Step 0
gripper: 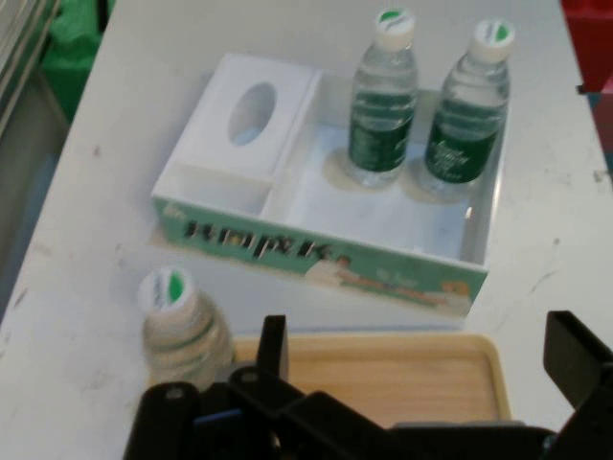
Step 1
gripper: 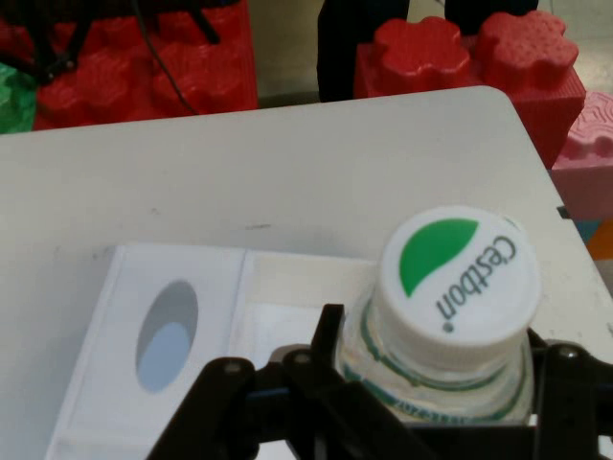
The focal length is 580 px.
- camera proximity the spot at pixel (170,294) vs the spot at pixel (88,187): the spot at pixel (170,294)
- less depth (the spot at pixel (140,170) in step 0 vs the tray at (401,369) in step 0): the tray at (401,369) in step 0
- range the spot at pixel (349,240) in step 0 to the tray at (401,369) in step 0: 0.124 m
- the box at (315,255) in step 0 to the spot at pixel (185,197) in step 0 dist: 0.149 m
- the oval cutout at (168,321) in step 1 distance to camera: 0.488 m
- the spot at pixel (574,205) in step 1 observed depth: 1.023 m
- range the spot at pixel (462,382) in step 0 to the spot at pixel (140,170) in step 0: 0.400 m
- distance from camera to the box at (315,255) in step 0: 0.524 m
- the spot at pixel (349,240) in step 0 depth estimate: 0.489 m
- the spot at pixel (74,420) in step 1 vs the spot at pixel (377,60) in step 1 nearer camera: the spot at pixel (74,420) in step 1
